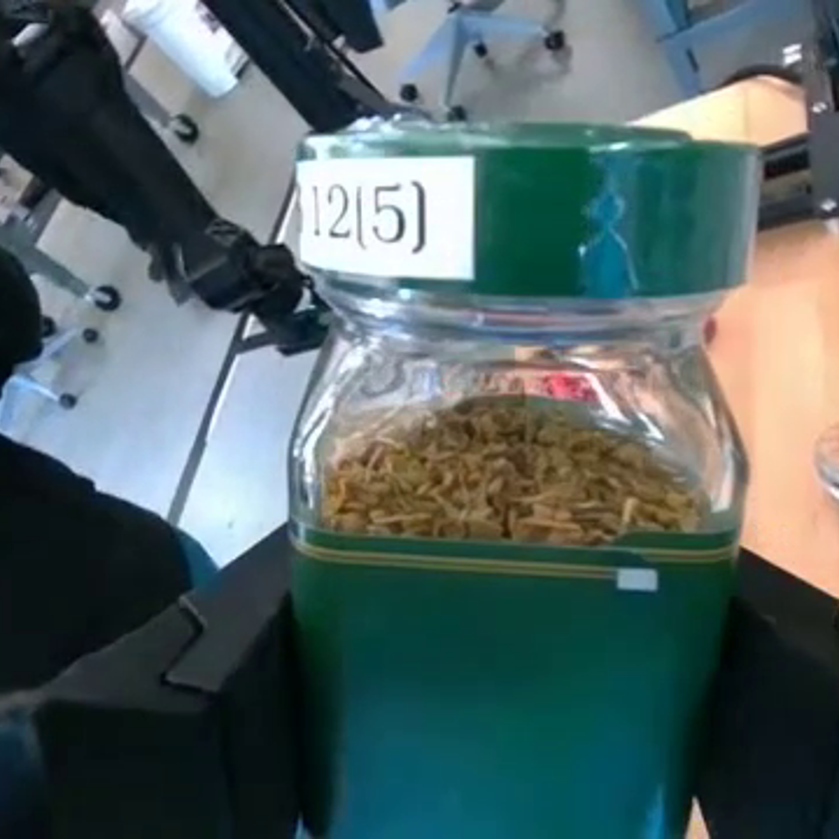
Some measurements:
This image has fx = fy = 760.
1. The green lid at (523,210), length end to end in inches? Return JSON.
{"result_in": 1.6}
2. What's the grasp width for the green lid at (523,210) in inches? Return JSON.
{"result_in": 0.5}
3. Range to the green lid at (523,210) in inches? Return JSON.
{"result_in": 2.3}
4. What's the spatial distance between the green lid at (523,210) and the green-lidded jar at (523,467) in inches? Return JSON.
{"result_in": 0.9}
